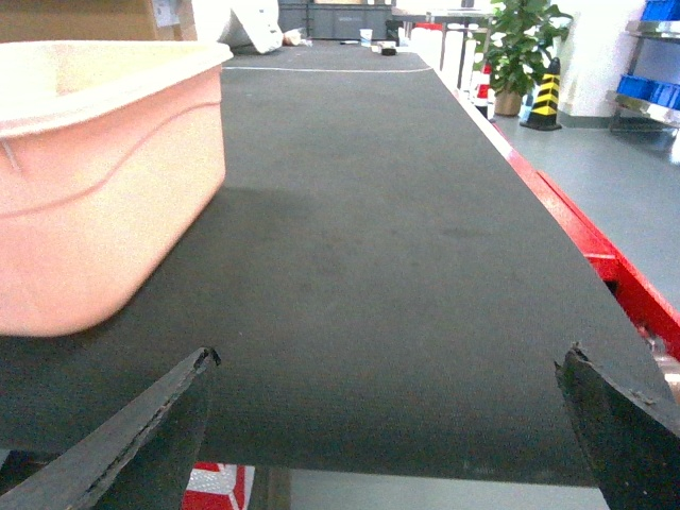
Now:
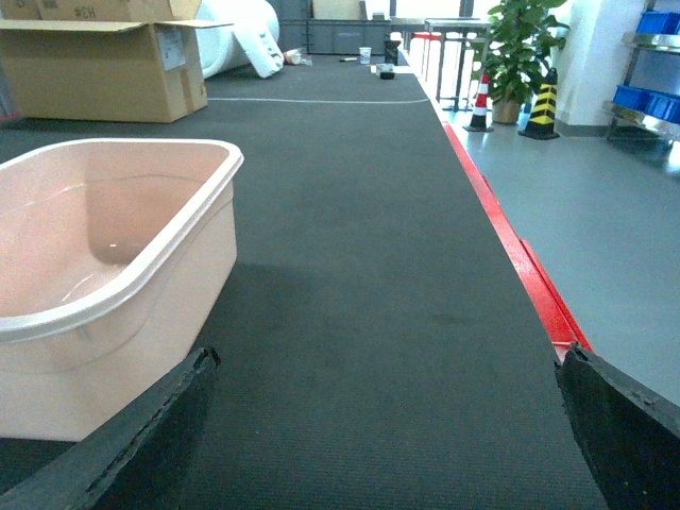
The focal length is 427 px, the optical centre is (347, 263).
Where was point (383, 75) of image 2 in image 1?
[384, 52]
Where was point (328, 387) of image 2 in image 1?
[326, 291]
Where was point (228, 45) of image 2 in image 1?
[227, 22]
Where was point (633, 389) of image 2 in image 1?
on the gripper
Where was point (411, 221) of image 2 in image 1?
[417, 157]
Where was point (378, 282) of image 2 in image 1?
[383, 203]
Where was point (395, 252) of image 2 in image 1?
[401, 180]
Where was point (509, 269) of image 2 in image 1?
[527, 194]
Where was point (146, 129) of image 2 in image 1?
hidden
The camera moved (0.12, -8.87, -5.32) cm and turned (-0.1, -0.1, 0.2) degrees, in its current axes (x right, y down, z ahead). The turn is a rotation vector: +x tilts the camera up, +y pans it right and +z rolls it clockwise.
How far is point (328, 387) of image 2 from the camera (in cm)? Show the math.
In image 1: (326, 291)
Lens distortion: small
Corrected for the turn = (326, 291) rotated by (0.1, 0.1, -0.2) degrees = (327, 290)
Parallax in y = 290 - 387 = -97 px
Pixels from centre = 290 - 263 = 27 px
Depth = (focal length × move down - pixels from centre × move ahead) / parallax = (427 × (-8.87) - 27 × (-5.32)) / (-97) = (-3787.49 - (-143.64)) / (-97) = -3643.85 / (-97) = 37.6 cm
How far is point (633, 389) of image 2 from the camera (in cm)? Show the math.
In image 1: it moves with the camera, so can't triangulate
Depth by eye ≈ 8.0 cm
